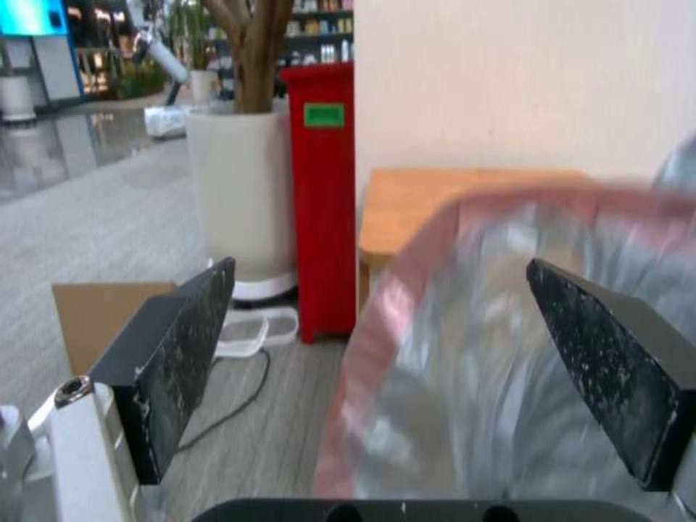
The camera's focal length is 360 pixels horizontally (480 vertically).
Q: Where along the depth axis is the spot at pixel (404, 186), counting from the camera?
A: The camera is 61 cm from the spot at pixel (404, 186).
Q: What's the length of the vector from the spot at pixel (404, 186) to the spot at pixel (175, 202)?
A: It's about 189 cm.
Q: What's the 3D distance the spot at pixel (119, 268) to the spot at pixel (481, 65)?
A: Close to 146 cm.
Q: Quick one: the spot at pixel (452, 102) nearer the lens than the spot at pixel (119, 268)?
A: yes
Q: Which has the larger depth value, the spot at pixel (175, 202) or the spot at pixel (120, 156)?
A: The spot at pixel (120, 156), I'd say.
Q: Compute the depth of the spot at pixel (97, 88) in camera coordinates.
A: Maybe 530 cm.
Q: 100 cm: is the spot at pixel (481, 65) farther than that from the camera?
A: no
